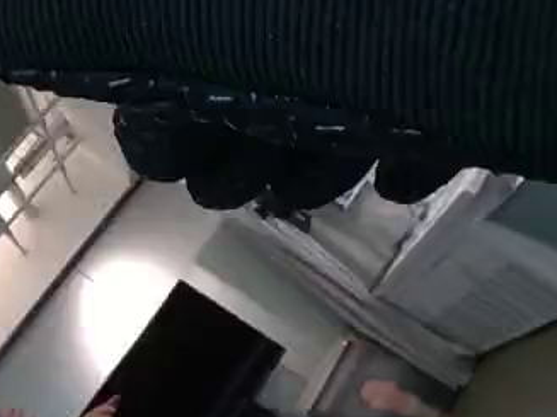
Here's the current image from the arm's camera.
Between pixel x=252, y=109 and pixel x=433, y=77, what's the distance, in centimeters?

2.1

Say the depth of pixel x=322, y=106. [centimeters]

7.7

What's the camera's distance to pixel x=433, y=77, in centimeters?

7.3

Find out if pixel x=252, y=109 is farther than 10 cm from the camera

No

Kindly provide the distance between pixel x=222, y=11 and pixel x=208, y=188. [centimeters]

5.4

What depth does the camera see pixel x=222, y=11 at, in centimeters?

7.7

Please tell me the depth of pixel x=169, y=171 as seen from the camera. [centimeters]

11.8

